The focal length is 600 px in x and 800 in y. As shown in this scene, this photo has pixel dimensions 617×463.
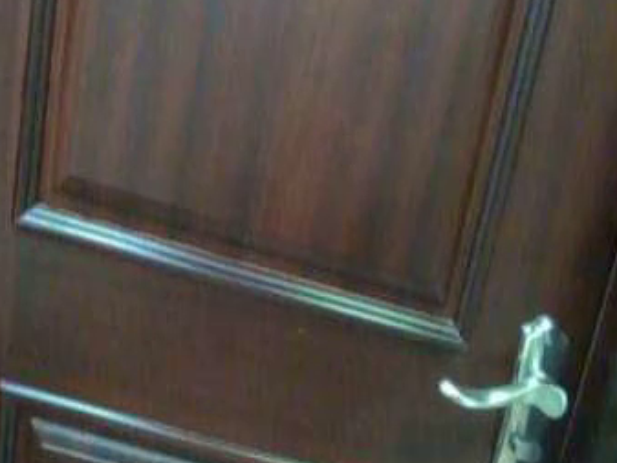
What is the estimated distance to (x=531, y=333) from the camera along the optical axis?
594 mm

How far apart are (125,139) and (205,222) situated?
9.5 centimetres

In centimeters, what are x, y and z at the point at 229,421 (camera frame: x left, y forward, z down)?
(8.1, 59.6, 14.5)

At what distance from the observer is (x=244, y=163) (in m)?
0.570

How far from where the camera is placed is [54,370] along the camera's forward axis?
22.90 inches

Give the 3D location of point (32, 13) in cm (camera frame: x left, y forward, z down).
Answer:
(25.3, 54.1, -14.9)

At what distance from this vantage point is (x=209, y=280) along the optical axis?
0.576 meters

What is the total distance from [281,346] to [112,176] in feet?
0.672

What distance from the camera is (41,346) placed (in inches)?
22.77

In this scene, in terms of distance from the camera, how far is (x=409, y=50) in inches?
22.21

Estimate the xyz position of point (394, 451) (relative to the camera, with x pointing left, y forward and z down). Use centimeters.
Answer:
(-8.7, 60.8, 16.9)

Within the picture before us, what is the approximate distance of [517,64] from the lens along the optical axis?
22.34 inches

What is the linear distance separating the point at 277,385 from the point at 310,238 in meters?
0.115

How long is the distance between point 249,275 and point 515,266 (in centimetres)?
25.5

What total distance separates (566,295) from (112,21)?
471 mm

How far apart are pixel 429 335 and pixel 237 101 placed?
0.825 ft

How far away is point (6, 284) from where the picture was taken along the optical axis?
1.867 feet

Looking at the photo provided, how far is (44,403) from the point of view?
23.04 inches
